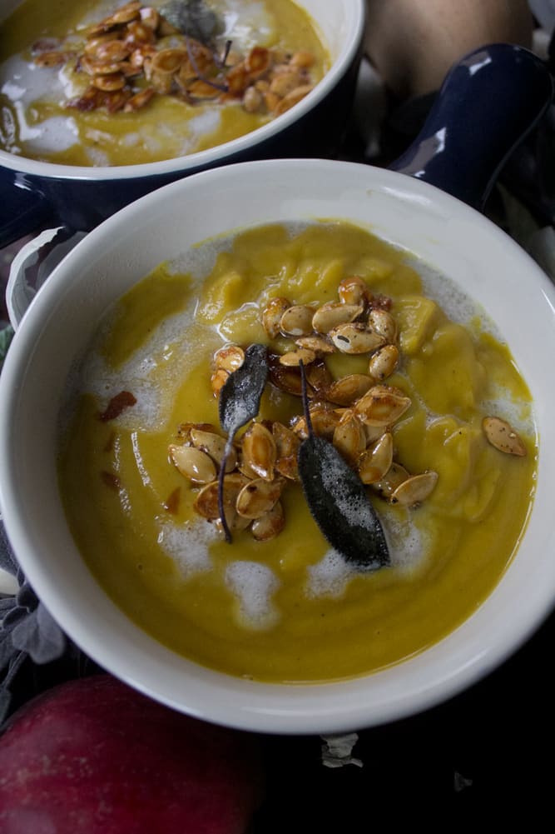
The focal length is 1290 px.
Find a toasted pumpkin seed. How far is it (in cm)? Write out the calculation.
Pixel: (259, 451)
Edges: (253, 423), (265, 480)
Apparent span = sqrt((265 - 253)^2 + (480 - 423)^2) = 58 px
Actual span ≈ 1.4 cm
Depth = focal length * actual span / apparent span = 1290 * 1.4 / 58 = 31.1 cm
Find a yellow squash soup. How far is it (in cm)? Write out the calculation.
Pixel: (356, 398)
Edges: (59, 469), (536, 439)
Apparent span = sqrt((536 - 59)^2 + (469 - 439)^2) = 478 px
Actual span ≈ 11.4 cm
Depth = focal length * actual span / apparent span = 1290 * 11.4 / 478 = 30.8 cm
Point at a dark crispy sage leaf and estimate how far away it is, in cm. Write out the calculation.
Pixel: (339, 501)
Edges: (301, 363), (373, 569)
Apparent span = sqrt((373 - 301)^2 + (569 - 363)^2) = 218 px
Actual span ≈ 5.0 cm
Depth = focal length * actual span / apparent span = 1290 * 5.0 / 218 = 29.6 cm
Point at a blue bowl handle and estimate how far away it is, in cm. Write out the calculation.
Pixel: (479, 120)
Edges: (431, 183), (529, 52)
Apparent span = sqrt((529 - 431)^2 + (183 - 52)^2) = 164 px
Actual span ≈ 4.4 cm
Depth = focal length * actual span / apparent span = 1290 * 4.4 / 164 = 34.6 cm
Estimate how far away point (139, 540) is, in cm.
30.2
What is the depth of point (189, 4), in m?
0.40
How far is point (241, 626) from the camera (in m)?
0.30
